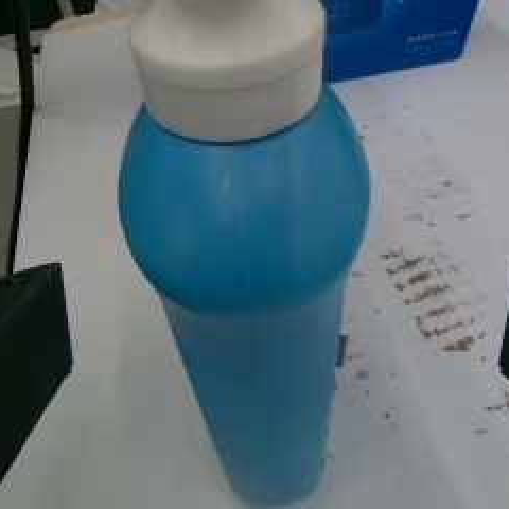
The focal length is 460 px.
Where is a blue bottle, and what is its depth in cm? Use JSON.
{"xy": [247, 204], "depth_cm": 7.6}
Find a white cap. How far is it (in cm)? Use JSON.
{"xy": [227, 54], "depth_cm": 6.4}
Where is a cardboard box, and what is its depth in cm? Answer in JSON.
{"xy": [387, 34], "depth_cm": 37.6}
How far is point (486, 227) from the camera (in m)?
0.282
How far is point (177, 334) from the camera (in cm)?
10.2
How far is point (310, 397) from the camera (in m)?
0.119
